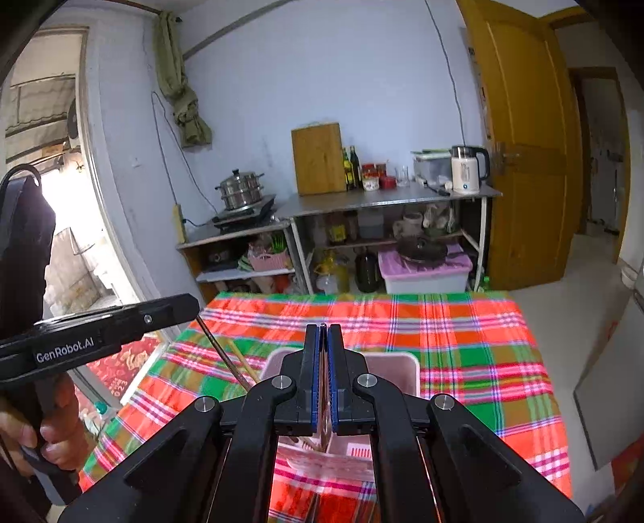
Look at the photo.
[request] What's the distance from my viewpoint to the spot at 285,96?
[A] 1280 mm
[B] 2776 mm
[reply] [A] 1280 mm
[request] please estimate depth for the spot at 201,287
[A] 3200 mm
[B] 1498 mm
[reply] [B] 1498 mm
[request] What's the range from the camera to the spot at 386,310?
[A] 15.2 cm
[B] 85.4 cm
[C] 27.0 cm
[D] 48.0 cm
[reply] [D] 48.0 cm
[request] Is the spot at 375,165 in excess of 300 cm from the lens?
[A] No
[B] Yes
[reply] [A] No
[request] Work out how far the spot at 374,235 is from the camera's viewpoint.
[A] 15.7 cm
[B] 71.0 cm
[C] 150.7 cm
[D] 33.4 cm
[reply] [C] 150.7 cm
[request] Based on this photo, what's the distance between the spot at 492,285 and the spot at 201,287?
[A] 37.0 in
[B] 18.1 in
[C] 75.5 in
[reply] [C] 75.5 in
